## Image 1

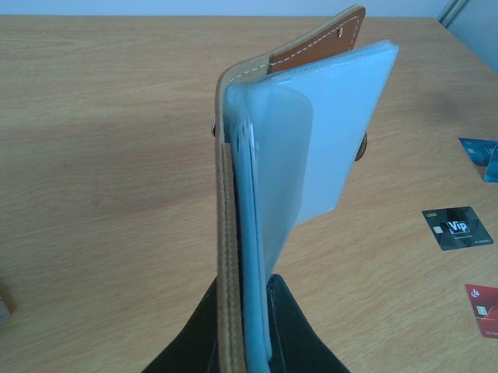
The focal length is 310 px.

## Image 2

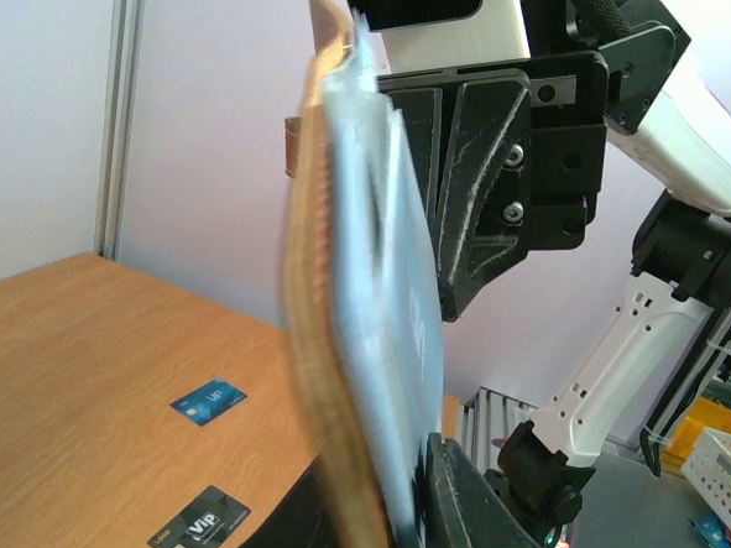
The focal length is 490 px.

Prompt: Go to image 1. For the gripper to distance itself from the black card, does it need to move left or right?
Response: Left

